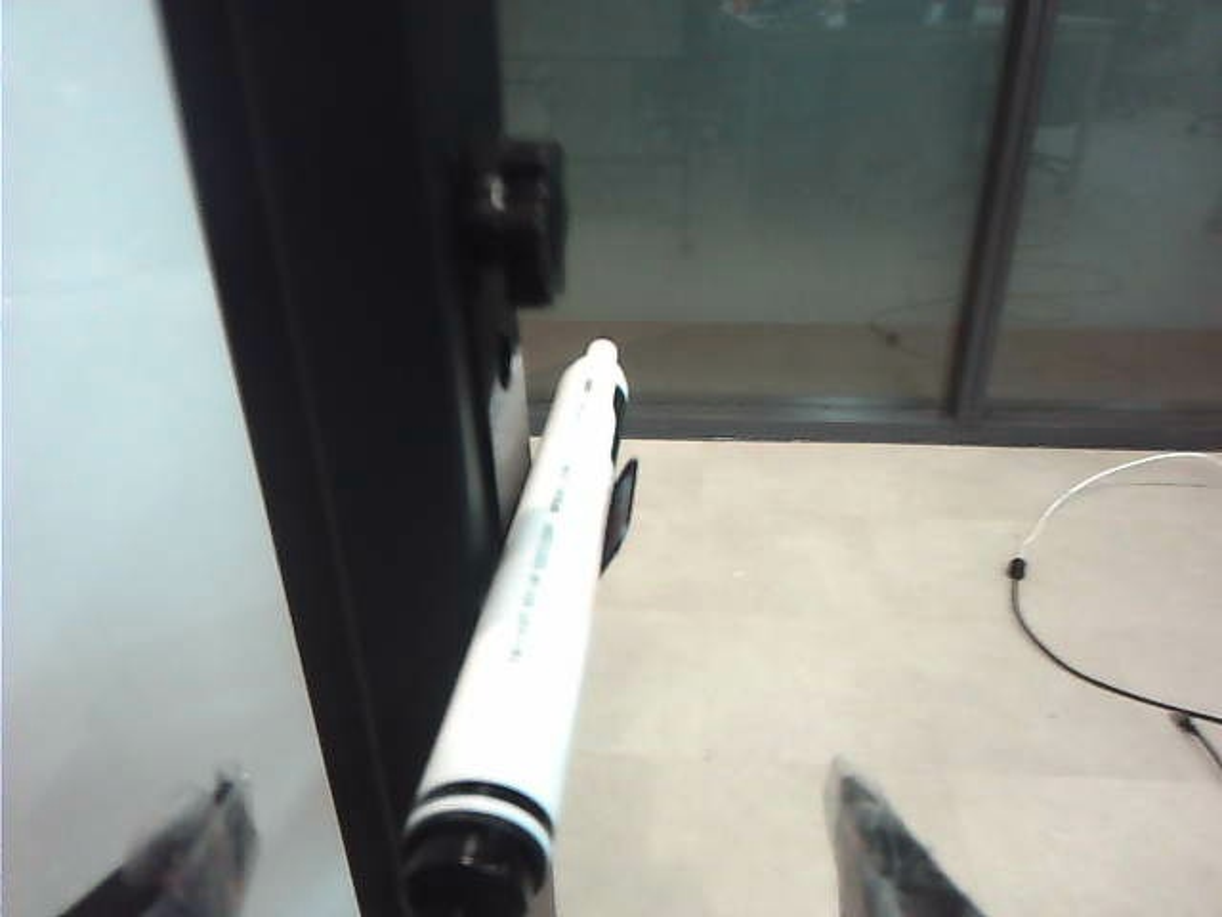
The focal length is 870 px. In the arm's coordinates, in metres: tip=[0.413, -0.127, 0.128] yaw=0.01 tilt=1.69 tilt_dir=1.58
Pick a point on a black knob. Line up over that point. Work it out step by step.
Black knob: at (520, 195)
Going straight down, the gripper lands at: (540, 793)
Error right in the image ≈ -0.006 m
Error up in the image ≈ 0.041 m
Image right, in the arm's axes = (cos(yaw), sin(yaw)) = (cos(0.01), sin(0.01)) = (1.000, 0.010)
Image up, in the arm's axes = (-sin(yaw), cos(yaw)) = (-0.010, 1.000)
Move = error right · image right + error up · image up = -0.006 · (1.000, 0.010) + 0.041 · (-0.010, 1.000) = (-0.006, 0.041) m
New position = tip + move = (0.413, -0.127) + (-0.006, 0.041) = (0.407, -0.086) m
Length of the move = √((-0.006)² + 0.041²) = 0.041 m
Already lined up (within 0.02 m)? 0.041 ≥ 0.02, so no
